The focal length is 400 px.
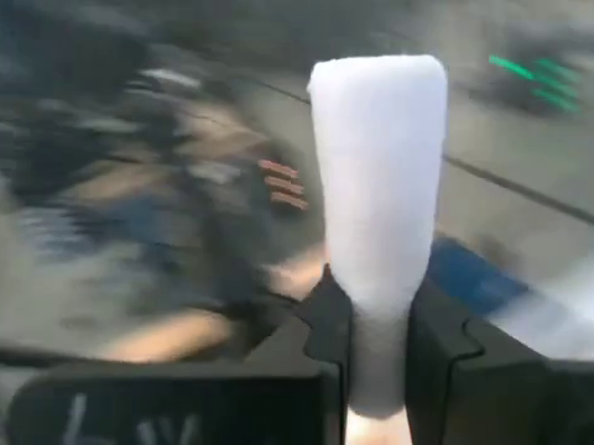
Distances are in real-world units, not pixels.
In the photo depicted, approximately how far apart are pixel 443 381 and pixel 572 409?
0.029 meters

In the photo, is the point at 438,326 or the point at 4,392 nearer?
the point at 438,326

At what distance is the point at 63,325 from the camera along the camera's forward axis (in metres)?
2.287

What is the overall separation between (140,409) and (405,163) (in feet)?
0.192

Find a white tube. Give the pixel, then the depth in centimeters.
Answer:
(376, 186), 7.7 centimeters

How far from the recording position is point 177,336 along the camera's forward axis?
2.352 feet

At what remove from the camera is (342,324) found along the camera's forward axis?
71mm

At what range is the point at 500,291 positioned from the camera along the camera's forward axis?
0.496m

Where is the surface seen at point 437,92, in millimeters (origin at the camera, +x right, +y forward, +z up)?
(26, 74, 25)

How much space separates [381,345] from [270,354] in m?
0.030

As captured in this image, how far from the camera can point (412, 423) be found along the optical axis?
7.9 centimetres

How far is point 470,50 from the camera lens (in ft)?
9.169

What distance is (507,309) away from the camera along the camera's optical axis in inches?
18.79

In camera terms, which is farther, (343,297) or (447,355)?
(343,297)

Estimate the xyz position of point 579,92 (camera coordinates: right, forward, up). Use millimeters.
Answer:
(1806, 2416, 835)

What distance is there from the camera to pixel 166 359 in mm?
674

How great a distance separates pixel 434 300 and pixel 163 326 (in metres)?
0.744

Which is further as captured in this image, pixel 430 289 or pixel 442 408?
pixel 430 289
